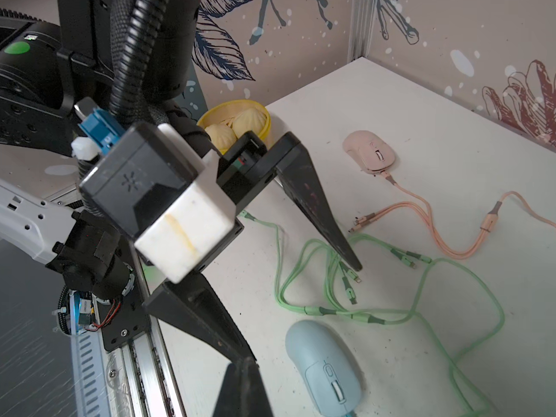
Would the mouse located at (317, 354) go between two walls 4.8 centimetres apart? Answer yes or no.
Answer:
no
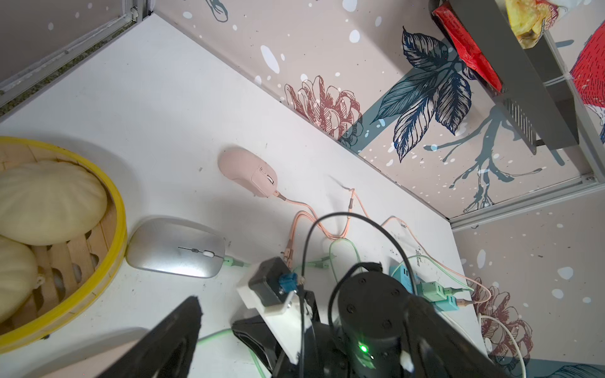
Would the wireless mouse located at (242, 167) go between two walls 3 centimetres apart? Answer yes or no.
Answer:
no
